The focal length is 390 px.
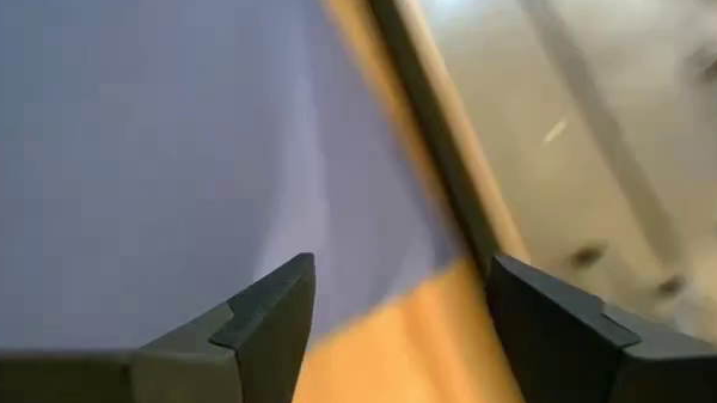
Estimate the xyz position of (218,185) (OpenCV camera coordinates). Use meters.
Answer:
(-0.077, -0.009, 0.216)

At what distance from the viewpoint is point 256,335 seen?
6.3 cm

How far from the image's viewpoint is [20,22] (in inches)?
8.38

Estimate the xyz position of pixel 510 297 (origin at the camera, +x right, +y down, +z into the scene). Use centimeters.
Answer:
(3.6, 2.2, 8.9)

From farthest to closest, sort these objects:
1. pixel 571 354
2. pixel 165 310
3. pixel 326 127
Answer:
pixel 326 127 > pixel 165 310 > pixel 571 354

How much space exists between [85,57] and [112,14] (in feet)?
0.108

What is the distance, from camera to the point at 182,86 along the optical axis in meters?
0.227

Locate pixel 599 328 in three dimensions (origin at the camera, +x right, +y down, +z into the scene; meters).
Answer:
(0.040, 0.021, 0.063)

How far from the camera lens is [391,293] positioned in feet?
0.738

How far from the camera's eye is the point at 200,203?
0.210m

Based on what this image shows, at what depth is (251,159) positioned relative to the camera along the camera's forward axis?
22.5cm

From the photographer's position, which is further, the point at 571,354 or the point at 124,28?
the point at 124,28

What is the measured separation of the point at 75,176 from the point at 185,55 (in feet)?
0.300

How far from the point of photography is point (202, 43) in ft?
0.784

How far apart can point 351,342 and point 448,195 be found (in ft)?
0.368

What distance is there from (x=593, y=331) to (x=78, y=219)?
0.718 feet

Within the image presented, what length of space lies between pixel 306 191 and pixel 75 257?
11.7cm

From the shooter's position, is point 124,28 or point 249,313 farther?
point 124,28

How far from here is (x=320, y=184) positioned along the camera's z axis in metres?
0.233

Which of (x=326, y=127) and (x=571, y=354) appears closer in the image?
(x=571, y=354)

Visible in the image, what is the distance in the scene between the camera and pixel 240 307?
0.233 ft

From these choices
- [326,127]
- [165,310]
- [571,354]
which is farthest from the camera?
[326,127]

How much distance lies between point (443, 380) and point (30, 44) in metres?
0.291
